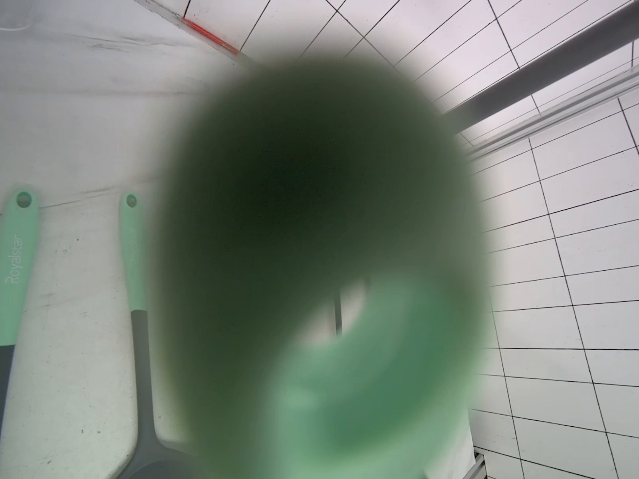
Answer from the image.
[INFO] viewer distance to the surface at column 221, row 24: 42cm
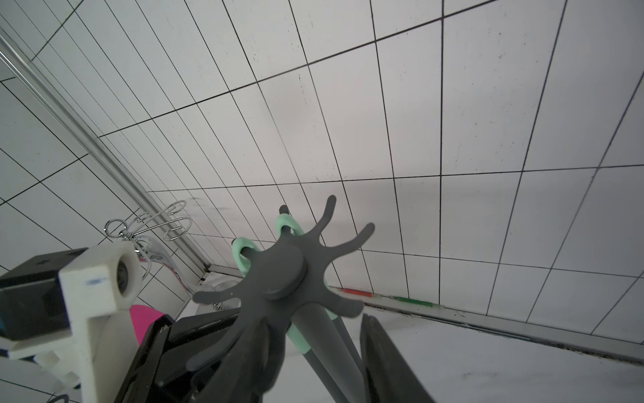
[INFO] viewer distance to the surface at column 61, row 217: 52cm
